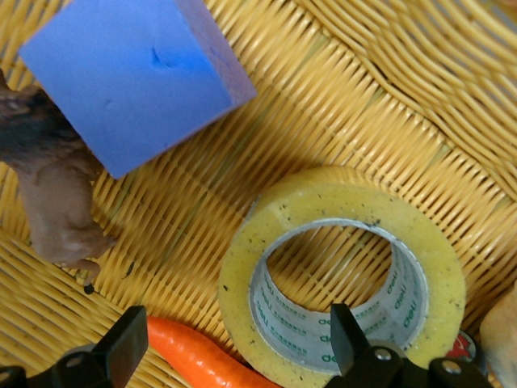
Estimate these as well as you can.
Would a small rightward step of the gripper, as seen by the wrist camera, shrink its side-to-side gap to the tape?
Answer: yes
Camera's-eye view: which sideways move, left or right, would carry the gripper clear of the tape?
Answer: left
